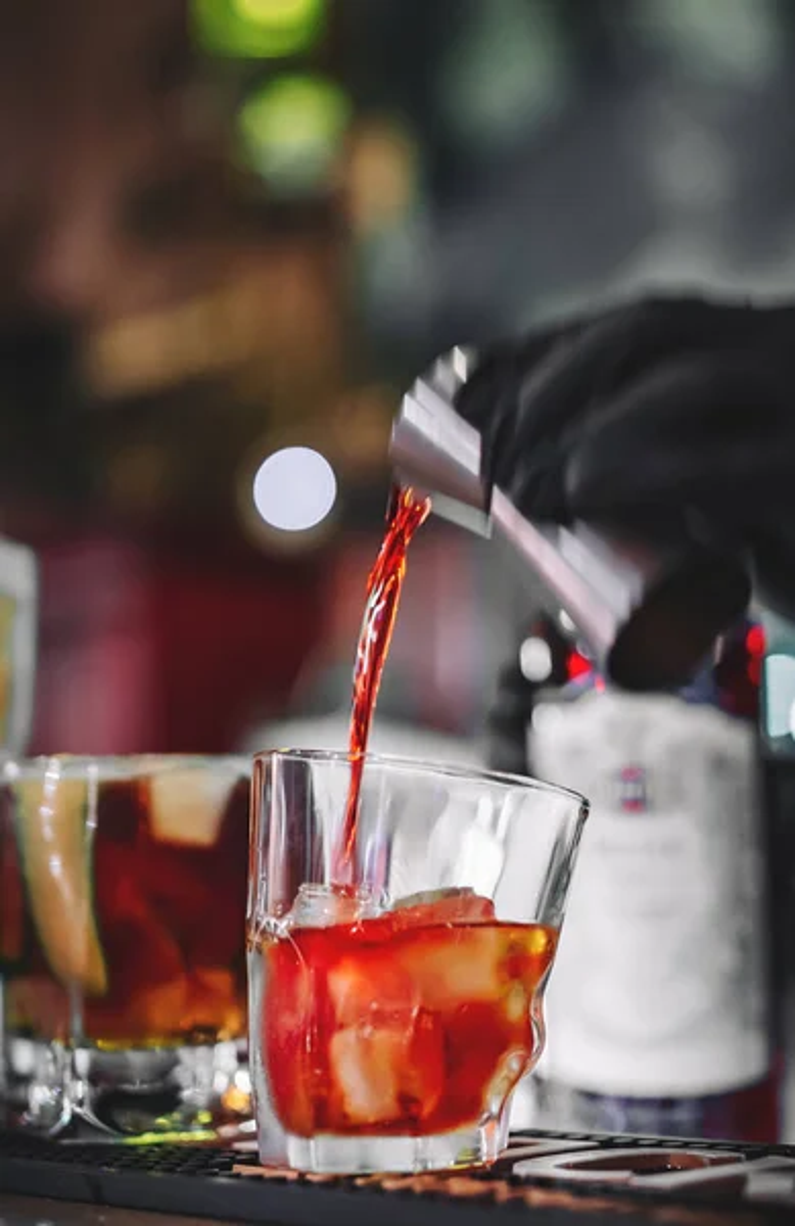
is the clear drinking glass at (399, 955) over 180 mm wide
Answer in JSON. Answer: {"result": false}
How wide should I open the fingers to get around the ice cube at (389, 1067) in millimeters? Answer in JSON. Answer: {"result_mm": 28}
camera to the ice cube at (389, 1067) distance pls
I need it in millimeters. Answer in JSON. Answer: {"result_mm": 601}
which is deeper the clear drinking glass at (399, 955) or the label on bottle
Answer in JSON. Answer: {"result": "label on bottle"}
